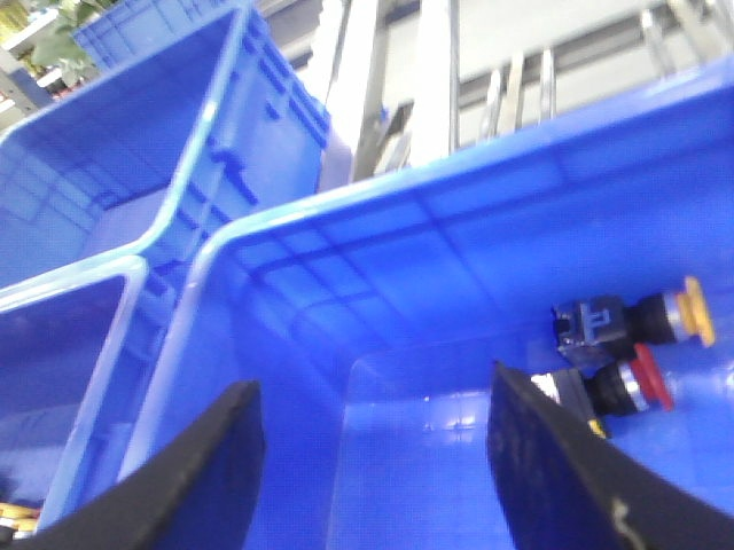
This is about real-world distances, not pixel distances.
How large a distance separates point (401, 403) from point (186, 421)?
16.1 cm

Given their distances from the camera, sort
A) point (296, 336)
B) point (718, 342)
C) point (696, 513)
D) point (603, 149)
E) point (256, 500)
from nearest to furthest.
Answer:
point (696, 513), point (256, 500), point (603, 149), point (718, 342), point (296, 336)

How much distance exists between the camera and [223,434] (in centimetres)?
8.9

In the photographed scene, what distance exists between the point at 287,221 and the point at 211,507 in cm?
24.7

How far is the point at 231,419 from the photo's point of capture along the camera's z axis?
94 millimetres

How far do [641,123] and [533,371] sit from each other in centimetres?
18.2

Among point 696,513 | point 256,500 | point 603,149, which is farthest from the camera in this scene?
point 603,149

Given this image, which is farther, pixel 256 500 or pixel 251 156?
pixel 251 156

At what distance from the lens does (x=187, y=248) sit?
41.0 centimetres

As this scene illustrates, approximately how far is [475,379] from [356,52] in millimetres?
492

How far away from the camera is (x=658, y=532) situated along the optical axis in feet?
0.203

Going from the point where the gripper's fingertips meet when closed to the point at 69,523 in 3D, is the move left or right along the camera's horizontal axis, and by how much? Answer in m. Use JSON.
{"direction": "left", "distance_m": 0.038}

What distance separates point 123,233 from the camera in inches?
30.45

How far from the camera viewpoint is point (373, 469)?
1.268ft

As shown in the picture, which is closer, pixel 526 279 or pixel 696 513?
pixel 696 513

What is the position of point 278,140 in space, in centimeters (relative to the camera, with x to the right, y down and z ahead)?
(-8.3, -11.8, 55.1)

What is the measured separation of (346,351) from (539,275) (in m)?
0.163

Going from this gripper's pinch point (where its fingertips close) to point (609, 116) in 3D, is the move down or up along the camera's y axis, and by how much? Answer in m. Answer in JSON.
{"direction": "up", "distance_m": 0.095}

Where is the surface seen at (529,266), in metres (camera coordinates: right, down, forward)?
(0.096, 0.003, 0.328)

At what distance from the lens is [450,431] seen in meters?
0.375

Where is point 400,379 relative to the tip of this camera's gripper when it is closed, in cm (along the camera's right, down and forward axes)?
(2.4, 5.5, 29.7)

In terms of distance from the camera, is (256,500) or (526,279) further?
(526,279)

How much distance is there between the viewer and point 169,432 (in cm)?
28.7

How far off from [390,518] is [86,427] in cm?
19.1

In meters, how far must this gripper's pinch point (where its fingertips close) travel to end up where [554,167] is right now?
0.188

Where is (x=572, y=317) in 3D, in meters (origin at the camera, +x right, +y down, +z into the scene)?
(0.124, 0.033, 0.337)

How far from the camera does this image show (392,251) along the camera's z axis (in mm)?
331
